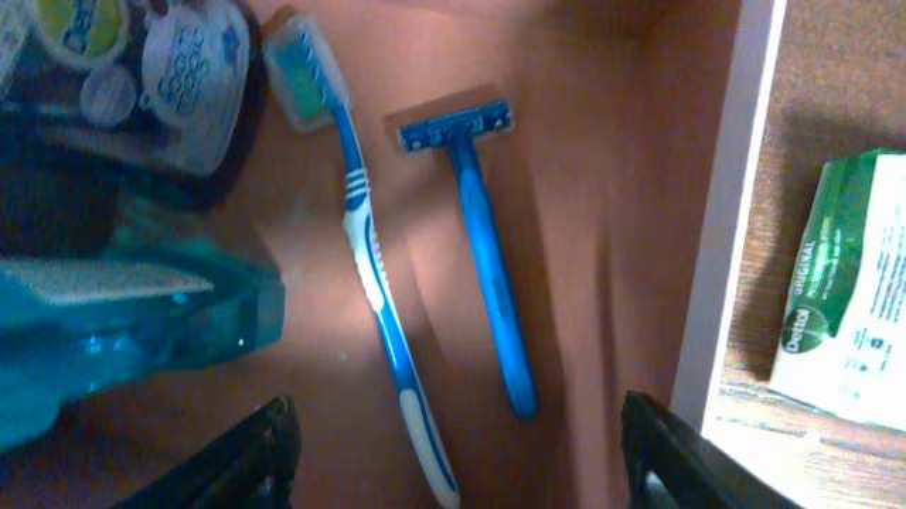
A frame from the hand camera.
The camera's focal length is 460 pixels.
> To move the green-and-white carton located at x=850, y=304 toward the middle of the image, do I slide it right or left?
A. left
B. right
A
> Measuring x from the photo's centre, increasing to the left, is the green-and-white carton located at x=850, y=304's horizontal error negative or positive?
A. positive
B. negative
B
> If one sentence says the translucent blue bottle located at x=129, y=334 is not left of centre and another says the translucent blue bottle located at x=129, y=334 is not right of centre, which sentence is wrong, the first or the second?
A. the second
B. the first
B
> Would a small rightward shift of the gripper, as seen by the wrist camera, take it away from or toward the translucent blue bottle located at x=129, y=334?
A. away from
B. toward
A
